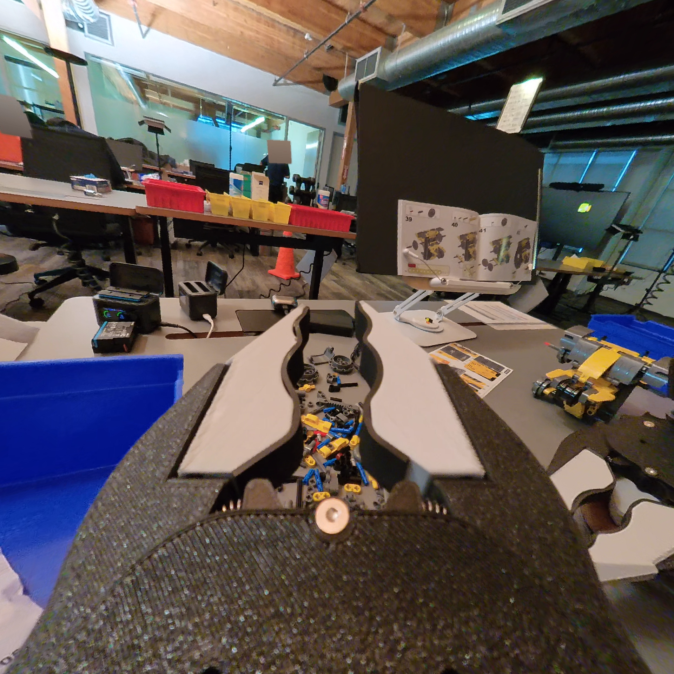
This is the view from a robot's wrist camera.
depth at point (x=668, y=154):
4.9 metres
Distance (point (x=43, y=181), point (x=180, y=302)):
1.9 metres
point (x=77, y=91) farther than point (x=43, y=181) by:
3.0 metres
